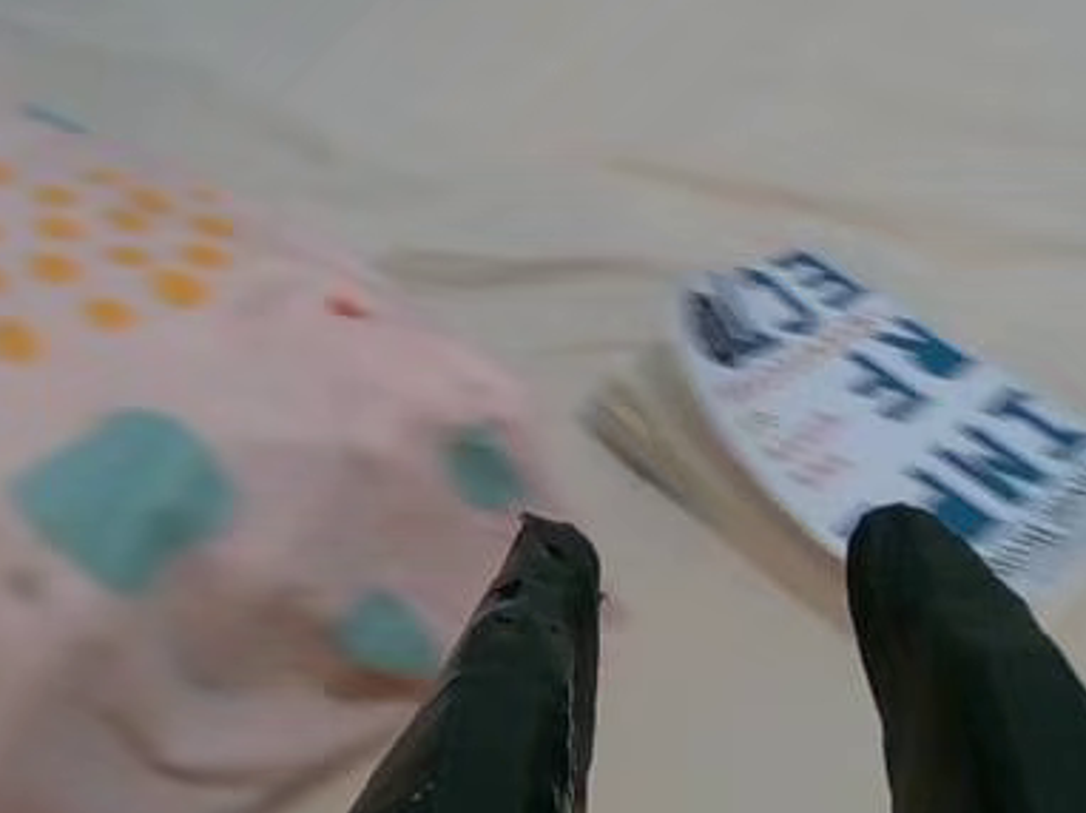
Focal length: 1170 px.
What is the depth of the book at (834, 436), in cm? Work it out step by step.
True size ≈ 17.9 cm
Edge pixels: (668, 330), (1072, 590)
Apparent size = √((1072 - 668)² + (590 - 330)²) = 480 px
Depth = focal length × true size / apparent size = 1170 × 17.9 / 480 = 43.6 cm
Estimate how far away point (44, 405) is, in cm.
32.1
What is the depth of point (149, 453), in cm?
32.3
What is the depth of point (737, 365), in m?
0.475
